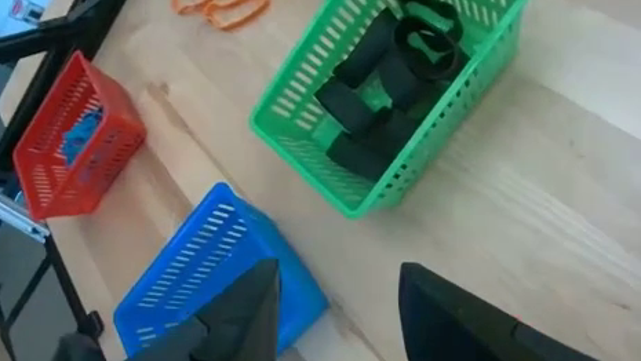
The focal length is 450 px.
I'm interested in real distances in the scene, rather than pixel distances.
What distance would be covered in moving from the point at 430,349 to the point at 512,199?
0.652 ft

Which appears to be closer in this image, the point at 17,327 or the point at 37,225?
the point at 37,225

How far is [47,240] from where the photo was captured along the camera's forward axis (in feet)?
1.714

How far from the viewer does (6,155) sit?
0.558m

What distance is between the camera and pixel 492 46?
0.761 ft

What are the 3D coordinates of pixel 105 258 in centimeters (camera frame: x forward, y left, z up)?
(45.4, 22.6, -8.2)

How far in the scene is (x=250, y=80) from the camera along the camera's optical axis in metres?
0.392

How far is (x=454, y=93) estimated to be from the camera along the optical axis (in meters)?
0.232

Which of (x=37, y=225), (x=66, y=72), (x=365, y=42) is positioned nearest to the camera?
(x=365, y=42)

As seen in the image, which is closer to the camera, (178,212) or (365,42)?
(365,42)

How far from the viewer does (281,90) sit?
0.304 metres

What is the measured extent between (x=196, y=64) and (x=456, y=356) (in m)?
0.414

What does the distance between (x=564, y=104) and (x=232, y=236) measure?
0.797 ft

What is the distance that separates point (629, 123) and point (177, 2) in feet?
1.380

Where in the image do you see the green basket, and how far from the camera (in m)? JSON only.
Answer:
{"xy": [389, 75], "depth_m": 0.275}

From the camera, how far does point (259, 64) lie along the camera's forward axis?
39.0 centimetres

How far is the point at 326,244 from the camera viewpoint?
0.319m

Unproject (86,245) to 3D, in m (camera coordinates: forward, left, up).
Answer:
(0.476, 0.259, -0.072)
